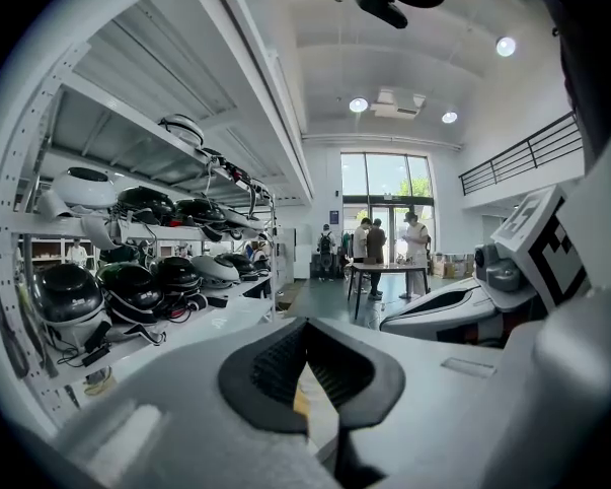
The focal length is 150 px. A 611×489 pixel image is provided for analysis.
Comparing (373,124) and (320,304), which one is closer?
(320,304)

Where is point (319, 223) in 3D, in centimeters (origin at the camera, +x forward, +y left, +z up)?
(481.1, -45.2, 66.3)

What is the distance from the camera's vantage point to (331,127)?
4.31m

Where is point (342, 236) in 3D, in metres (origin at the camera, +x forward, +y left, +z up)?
(4.793, -1.197, 0.244)

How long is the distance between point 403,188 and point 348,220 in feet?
8.14

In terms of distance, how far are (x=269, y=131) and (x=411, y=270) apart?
2595 mm

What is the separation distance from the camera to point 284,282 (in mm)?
4337

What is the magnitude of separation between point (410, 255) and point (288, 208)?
12.421 ft

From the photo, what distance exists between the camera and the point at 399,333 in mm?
112

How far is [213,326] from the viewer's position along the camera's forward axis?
114.4 centimetres

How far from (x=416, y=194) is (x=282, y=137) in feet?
17.50

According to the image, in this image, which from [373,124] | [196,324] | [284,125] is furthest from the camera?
[373,124]

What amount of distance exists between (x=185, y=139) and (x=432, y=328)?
3.332ft

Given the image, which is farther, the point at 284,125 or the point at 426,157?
the point at 426,157

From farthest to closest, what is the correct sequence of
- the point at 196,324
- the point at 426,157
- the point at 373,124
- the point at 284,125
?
the point at 426,157
the point at 373,124
the point at 284,125
the point at 196,324

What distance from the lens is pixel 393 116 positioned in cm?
364.2

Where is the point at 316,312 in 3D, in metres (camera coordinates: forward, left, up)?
(2.293, -0.178, -1.085)

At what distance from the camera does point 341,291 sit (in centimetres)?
327.2

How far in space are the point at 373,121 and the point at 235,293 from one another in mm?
6025

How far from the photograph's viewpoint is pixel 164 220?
52.8 centimetres

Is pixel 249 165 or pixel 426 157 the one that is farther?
pixel 426 157

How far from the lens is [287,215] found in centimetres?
494.1

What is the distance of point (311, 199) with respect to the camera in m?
4.72
